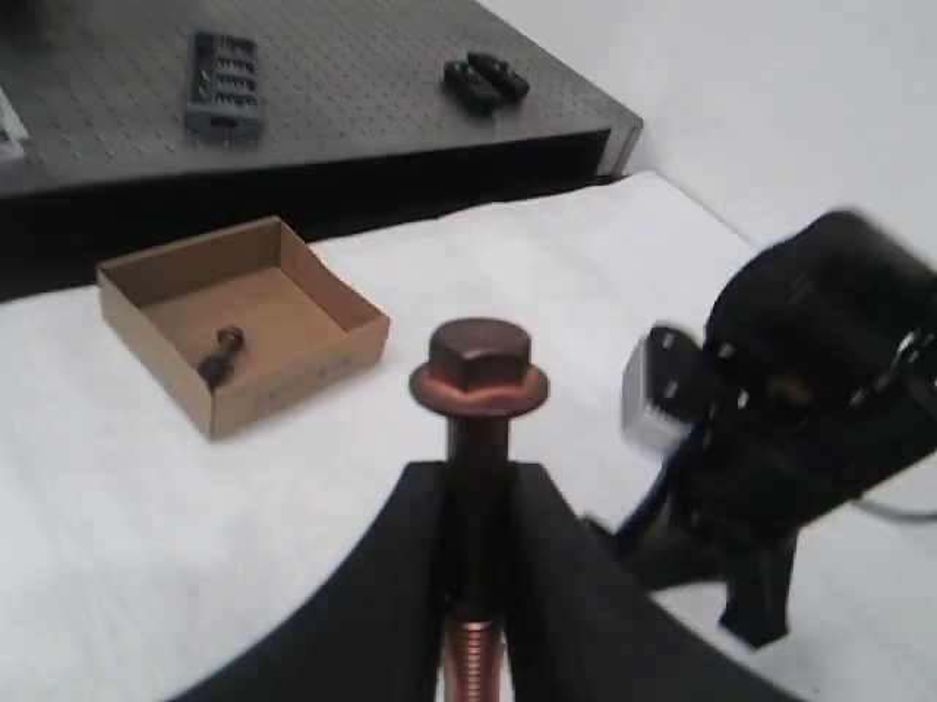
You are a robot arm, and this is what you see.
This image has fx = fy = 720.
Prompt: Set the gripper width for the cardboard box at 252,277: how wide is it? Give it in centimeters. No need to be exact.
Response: approx. 15 cm

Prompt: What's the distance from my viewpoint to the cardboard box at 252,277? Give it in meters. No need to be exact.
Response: approx. 0.57 m

